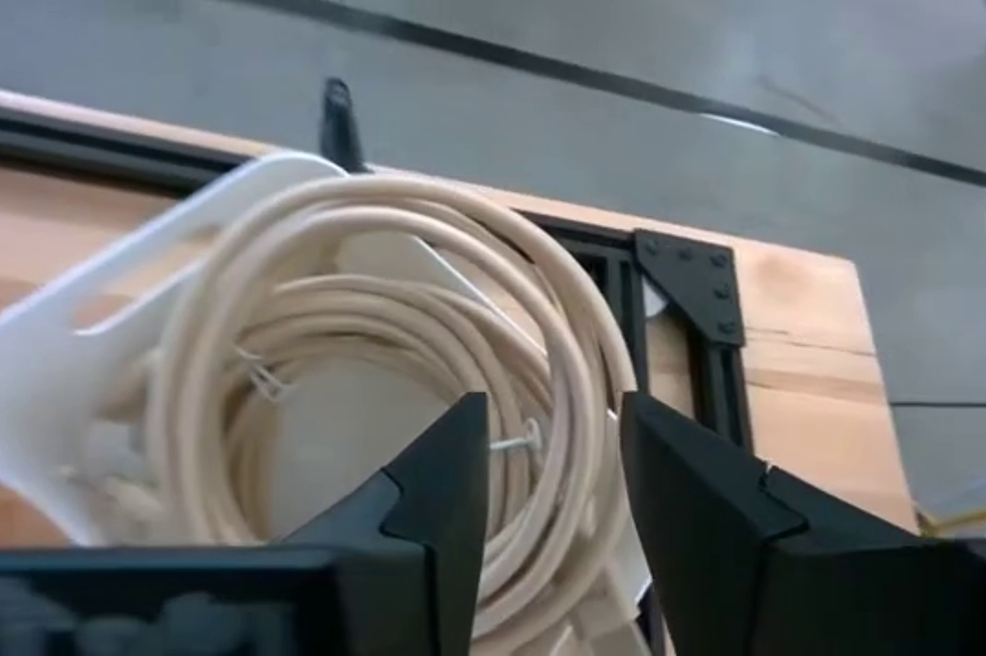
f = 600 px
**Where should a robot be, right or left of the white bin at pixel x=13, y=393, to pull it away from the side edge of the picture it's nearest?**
right

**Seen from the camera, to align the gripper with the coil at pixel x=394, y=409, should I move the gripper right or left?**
left

